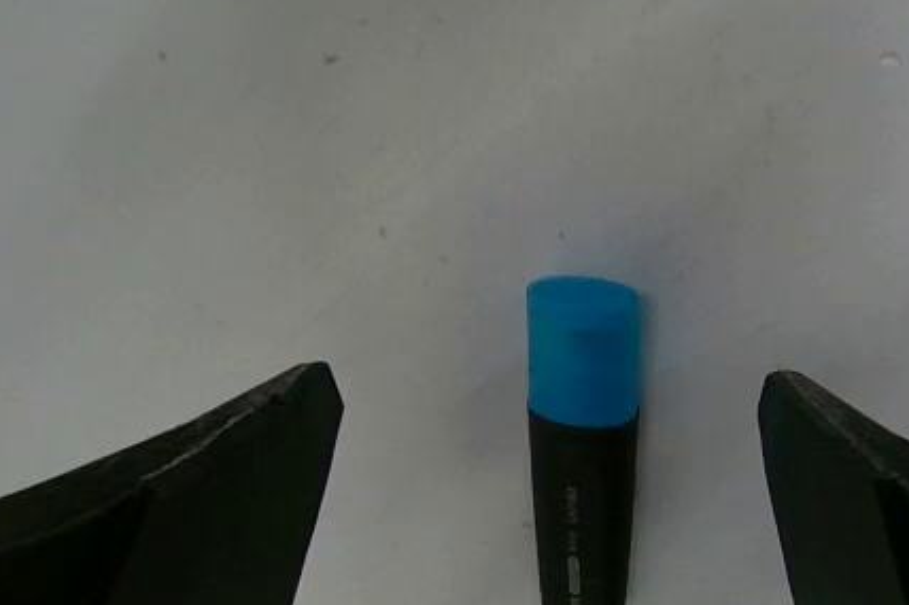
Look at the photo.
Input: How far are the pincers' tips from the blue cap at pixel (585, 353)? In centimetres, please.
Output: 4.2 centimetres
